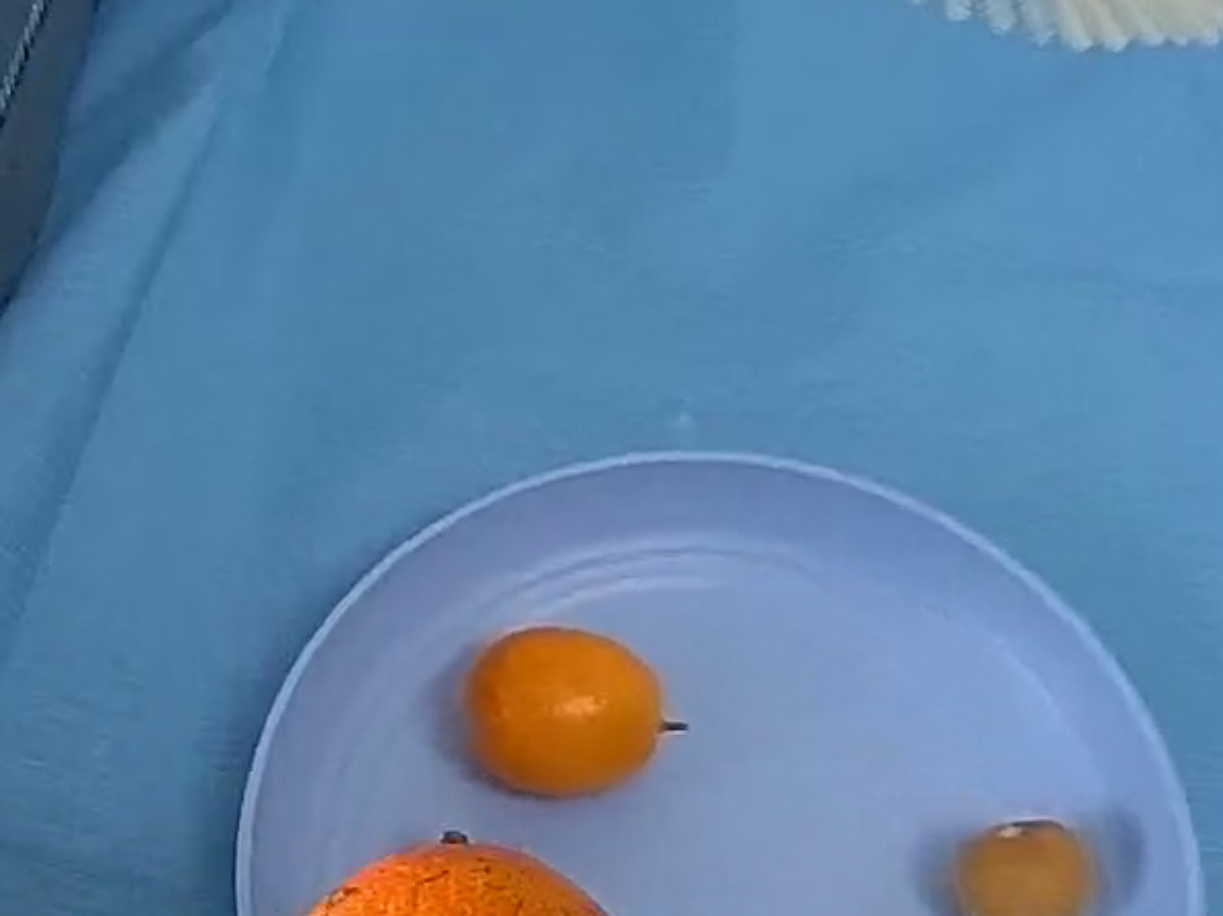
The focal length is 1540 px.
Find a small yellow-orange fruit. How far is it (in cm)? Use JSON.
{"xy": [1023, 881], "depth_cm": 28.3}
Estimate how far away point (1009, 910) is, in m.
0.284
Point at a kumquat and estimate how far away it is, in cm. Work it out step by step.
Location: (559, 710)
Edges: (465, 712), (663, 712)
Apparent span = 663 − 465 = 198 px
True span ≈ 3.9 cm
Distance = focal length × true span / apparent span = 1540 × 3.9 / 198 = 30.3 cm
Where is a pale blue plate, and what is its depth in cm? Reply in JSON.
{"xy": [920, 582], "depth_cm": 32.5}
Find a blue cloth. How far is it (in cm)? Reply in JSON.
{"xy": [714, 211], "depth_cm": 40.1}
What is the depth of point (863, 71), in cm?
43.2
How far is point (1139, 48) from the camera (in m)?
0.449
